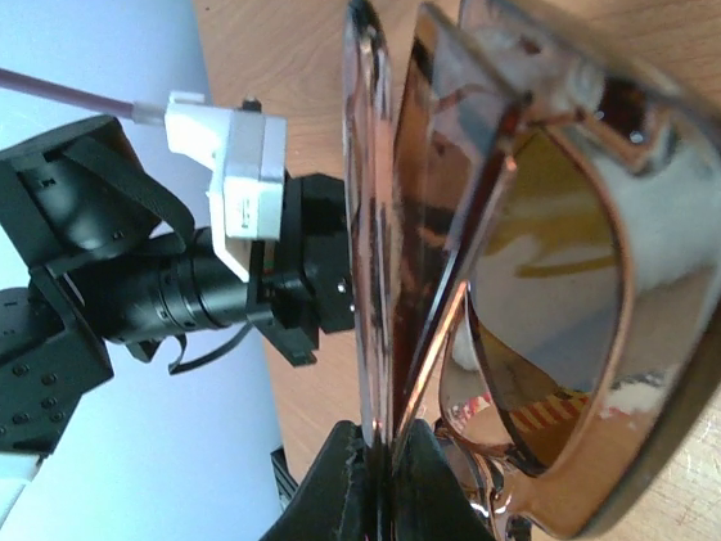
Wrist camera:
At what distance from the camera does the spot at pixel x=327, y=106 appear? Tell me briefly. 36.7cm.
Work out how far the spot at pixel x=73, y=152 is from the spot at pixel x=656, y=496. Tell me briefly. Looks like 30.1cm.
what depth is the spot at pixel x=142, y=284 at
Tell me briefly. Estimated at 27.4cm.
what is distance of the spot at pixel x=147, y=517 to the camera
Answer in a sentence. The camera is 72.3cm from the spot at pixel x=147, y=517.
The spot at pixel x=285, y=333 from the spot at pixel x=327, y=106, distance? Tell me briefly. Estimated: 19.1cm.
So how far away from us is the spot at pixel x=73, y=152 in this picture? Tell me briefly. 23.5cm.
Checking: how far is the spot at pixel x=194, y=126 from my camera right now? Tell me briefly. 21.6cm.
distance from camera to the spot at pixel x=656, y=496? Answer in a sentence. The camera is 20.8cm from the spot at pixel x=656, y=496.
